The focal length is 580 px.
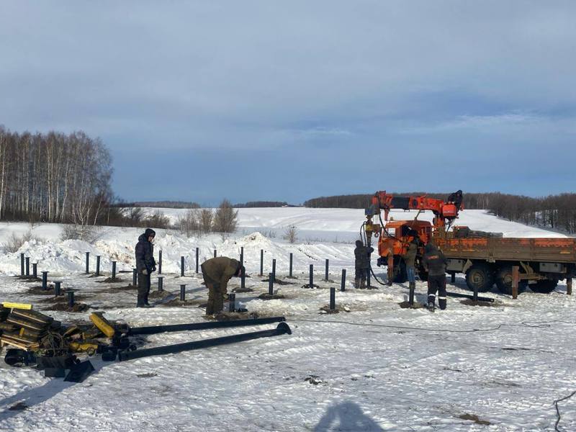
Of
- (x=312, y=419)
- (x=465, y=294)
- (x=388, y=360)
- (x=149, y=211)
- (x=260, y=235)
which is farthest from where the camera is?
(x=149, y=211)

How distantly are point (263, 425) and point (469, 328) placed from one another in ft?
23.7

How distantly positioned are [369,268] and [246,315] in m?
7.18

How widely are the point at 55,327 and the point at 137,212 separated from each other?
50.8 meters

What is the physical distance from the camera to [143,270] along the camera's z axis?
44.4 feet

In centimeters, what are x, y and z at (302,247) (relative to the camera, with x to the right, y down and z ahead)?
(90, 192, 3551)

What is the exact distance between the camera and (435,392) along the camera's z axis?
724 cm

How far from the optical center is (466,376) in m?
8.07

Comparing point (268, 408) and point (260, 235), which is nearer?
point (268, 408)

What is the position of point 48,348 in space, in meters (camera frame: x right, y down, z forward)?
(-3.38, 1.87, 8.17)

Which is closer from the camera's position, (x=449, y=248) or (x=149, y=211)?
(x=449, y=248)

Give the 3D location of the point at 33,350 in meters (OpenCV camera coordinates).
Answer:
(-3.66, 1.93, 8.32)

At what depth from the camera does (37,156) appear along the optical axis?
5317 cm

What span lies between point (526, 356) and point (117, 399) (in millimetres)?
6421

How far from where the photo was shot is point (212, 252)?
29.5 metres

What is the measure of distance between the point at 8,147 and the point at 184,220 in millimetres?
17025

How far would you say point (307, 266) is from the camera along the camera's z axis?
28789 millimetres

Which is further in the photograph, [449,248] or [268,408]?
[449,248]

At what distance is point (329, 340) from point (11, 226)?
39.6 meters

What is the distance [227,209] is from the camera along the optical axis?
50.4 m

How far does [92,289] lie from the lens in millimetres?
17862

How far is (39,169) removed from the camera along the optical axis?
52.7m

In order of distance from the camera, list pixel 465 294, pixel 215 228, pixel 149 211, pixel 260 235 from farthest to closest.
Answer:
pixel 149 211
pixel 215 228
pixel 260 235
pixel 465 294
